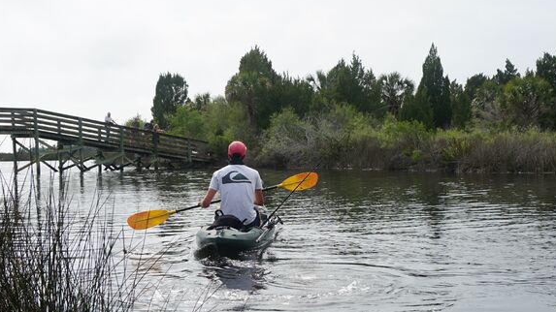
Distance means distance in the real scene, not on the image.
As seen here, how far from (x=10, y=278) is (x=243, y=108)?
202ft

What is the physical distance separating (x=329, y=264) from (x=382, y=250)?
1.88m

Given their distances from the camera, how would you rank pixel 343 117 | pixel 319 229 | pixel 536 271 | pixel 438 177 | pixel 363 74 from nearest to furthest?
pixel 536 271
pixel 319 229
pixel 438 177
pixel 343 117
pixel 363 74

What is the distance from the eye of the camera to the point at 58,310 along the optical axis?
15.4 feet

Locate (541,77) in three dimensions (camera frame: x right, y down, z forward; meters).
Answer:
(20.34, -6.11, 61.91)

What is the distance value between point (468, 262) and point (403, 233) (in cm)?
406

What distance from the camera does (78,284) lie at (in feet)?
16.5

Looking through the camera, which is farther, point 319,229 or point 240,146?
point 319,229

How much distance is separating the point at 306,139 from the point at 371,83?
1866cm

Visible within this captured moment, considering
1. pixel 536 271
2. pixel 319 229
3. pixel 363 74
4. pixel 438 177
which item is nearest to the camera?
pixel 536 271

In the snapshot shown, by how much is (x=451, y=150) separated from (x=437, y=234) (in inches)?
1138

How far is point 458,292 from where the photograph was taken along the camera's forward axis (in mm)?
10027

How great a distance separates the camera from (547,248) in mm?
13651

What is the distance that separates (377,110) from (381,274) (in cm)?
5735

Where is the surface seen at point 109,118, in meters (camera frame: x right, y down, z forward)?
(-10.23, -2.25, 50.53)

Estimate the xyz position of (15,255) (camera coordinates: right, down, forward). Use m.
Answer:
(-1.57, 0.60, 4.96)

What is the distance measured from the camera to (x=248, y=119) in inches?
2597

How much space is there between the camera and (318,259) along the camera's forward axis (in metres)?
12.7

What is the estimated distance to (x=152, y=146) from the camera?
2078 inches

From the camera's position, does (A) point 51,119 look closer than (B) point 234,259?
No

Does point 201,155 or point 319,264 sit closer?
point 319,264

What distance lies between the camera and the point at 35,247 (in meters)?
5.25

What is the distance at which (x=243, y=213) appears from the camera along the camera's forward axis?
12.4 meters
